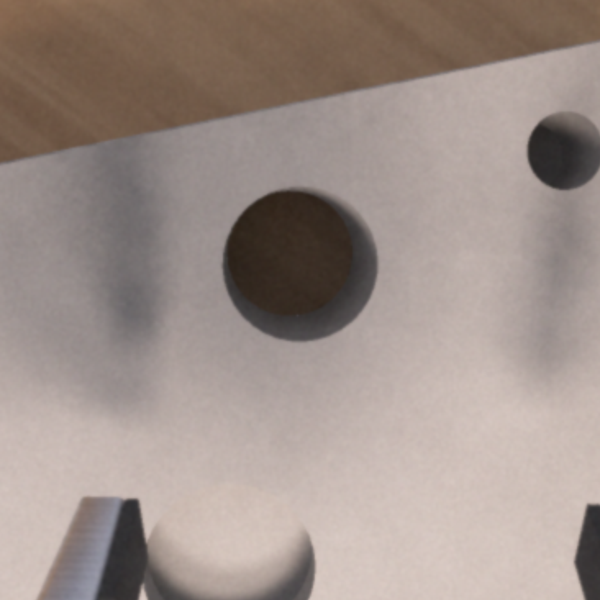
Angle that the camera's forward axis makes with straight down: 7 deg
